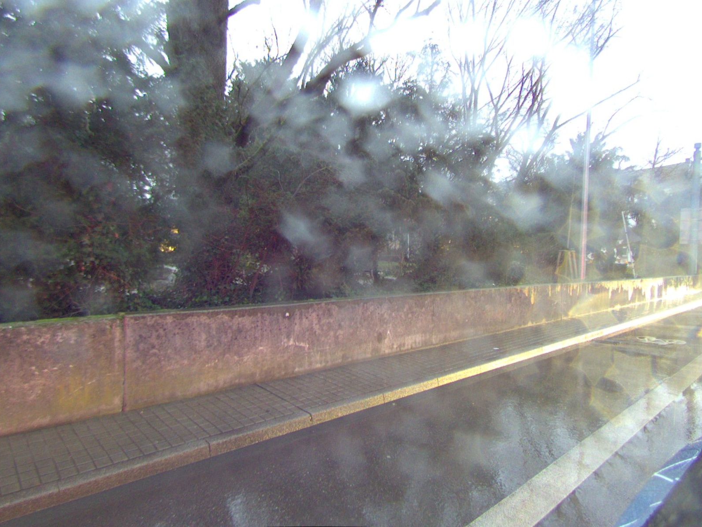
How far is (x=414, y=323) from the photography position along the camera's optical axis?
21.6 feet

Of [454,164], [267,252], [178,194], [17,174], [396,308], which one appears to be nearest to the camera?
[17,174]

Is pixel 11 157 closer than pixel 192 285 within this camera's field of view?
Yes

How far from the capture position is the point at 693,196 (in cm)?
3052

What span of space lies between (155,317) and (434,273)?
6038mm

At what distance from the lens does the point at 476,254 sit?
34.3 feet

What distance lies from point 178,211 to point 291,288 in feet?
6.97

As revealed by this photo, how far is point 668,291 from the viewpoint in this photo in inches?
691

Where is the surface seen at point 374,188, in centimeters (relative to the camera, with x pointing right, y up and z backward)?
(52, 161, -971)

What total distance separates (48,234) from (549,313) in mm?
9499

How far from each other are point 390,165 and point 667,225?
97.9 ft

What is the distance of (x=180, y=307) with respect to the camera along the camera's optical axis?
22.9 ft

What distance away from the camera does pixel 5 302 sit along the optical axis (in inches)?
183

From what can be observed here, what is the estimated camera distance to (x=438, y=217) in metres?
10.0

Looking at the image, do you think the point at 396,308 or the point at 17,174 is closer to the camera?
the point at 17,174

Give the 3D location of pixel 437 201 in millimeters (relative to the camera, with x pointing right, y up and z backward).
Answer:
(1729, 1200, -8887)

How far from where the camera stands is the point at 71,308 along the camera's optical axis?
5.04 metres

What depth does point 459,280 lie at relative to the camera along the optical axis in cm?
954

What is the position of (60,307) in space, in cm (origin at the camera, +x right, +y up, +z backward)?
(-349, -51, -499)

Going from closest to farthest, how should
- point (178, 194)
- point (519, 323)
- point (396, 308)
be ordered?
1. point (396, 308)
2. point (178, 194)
3. point (519, 323)

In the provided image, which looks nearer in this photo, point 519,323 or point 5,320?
point 5,320

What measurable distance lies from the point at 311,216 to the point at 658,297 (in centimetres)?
1490

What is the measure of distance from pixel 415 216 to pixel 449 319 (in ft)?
11.1
